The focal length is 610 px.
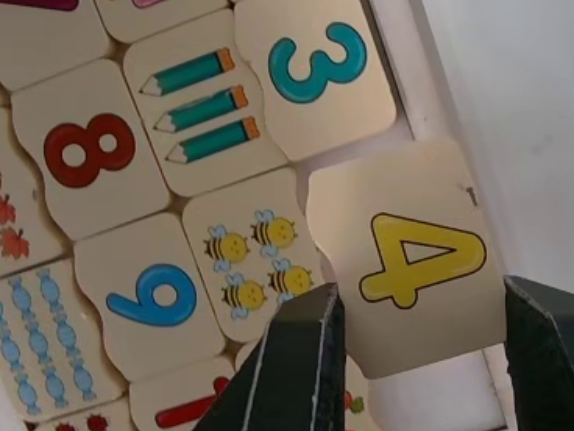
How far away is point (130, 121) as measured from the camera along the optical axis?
0.471 feet

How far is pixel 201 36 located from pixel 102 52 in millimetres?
23

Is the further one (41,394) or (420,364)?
(41,394)

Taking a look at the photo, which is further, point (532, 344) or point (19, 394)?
point (19, 394)

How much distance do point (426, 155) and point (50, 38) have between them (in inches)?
3.62

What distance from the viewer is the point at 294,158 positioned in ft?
0.453

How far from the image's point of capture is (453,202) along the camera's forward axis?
0.311ft

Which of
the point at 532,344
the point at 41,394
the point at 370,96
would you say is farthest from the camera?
the point at 41,394

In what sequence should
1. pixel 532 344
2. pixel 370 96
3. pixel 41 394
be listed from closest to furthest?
pixel 532 344 → pixel 370 96 → pixel 41 394

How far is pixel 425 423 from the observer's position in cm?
14.2

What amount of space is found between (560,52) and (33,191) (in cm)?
12.4

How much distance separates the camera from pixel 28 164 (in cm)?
14.8

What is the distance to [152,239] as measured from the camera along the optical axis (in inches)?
5.72

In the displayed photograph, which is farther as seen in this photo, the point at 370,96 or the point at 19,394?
the point at 19,394

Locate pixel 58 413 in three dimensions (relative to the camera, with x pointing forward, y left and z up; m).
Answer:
(0.154, 0.056, -0.049)

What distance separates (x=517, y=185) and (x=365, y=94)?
0.132ft

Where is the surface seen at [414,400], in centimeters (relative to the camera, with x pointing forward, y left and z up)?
(14.2, -3.1, -4.5)

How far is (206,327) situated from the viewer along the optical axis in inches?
5.73

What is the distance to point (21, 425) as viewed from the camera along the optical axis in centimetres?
15.8

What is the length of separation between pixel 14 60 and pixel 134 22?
0.029 metres

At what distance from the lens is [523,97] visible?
0.134 metres

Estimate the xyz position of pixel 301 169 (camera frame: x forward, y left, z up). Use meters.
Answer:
(0.138, -0.004, 0.010)

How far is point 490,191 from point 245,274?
0.059 meters
